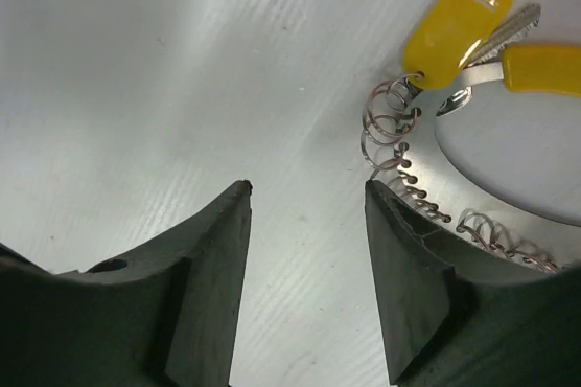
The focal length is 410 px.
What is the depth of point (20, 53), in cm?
19.9
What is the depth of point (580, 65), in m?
0.144
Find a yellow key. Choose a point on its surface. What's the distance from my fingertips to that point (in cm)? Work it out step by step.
Where the fingertips would meet: at (308, 187), depth ~ 14.9 cm
Yellow key: at (474, 3), depth ~ 14.4 cm
Forward = object depth - fingertip depth = 14.4 - 14.9 = -0.5 cm
Right of the fingertips ~ 5.9 cm
Down from the fingertips ~ -6.6 cm
Total distance = sqrt(forward**2 + right**2 + down**2) = sqrt((-0.5)**2 + 5.9**2 + (-6.6)**2) = 8.9 cm
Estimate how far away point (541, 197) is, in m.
0.171
